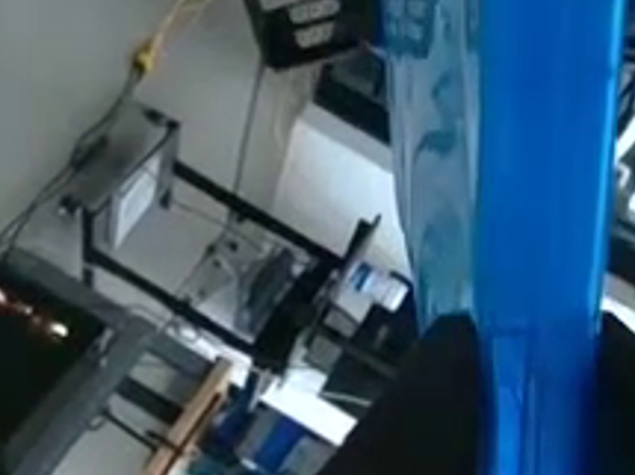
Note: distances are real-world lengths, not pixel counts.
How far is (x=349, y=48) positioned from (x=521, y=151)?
278mm

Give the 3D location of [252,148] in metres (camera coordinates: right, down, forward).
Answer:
(-0.343, -0.499, 5.368)

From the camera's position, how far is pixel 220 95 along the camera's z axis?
4.384 metres

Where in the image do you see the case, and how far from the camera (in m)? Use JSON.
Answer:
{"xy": [500, 7], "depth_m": 0.074}

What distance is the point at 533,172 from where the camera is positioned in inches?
3.08

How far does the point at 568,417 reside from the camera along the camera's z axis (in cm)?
8.1

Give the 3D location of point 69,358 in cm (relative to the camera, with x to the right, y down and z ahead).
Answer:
(-72.2, 35.4, 294.7)

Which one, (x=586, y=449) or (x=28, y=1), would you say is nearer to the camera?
(x=586, y=449)

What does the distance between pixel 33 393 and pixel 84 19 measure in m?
1.089

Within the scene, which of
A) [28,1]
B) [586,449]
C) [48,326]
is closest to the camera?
[586,449]

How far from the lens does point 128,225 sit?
3687 millimetres

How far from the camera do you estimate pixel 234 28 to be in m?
4.035

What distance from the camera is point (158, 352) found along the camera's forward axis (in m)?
3.252

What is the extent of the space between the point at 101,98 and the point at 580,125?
3.340 metres

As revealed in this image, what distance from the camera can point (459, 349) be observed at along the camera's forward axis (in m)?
0.092

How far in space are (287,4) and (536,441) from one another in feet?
0.912

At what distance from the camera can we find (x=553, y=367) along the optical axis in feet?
0.281
